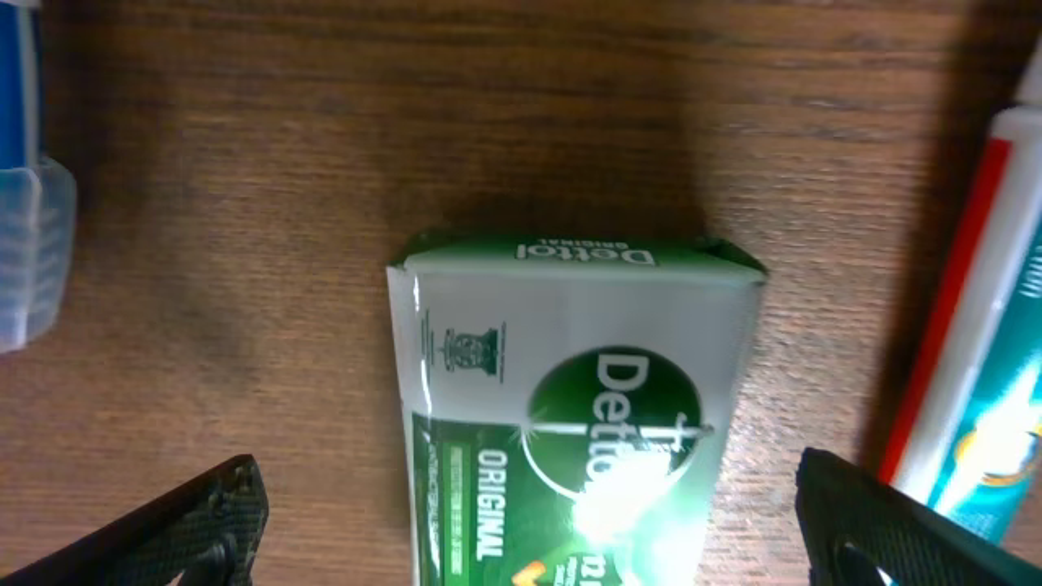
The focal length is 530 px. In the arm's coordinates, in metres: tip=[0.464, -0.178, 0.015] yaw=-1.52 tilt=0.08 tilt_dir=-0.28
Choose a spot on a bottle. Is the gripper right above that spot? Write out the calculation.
Bottle: pixel (964, 450)
Going straight down, the gripper lands at: (515, 485)
Gap right in the picture ≈ 0.083 m
Gap up in the picture ≈ 0.005 m
Picture right, in the arm's axes = (cos(yaw), sin(yaw)) = (cos(-1.52), sin(-1.52)) = (0.051, -0.999)
Picture up, in the arm's axes = (-sin(yaw), cos(yaw)) = (0.999, 0.051)
Move = gap right × picture right + gap up × picture up = 0.083 × (0.051, -0.999) + 0.005 × (0.999, 0.051) = (0.009, -0.083) m
Goal = tip + move = (0.464, -0.178) + (0.009, -0.083) = (0.473, -0.261) m
Distance to move = √(0.009² + (-0.083)²) = 0.083 m
Lined up (within 0.02 m)? 0.083 ≥ 0.02, so no
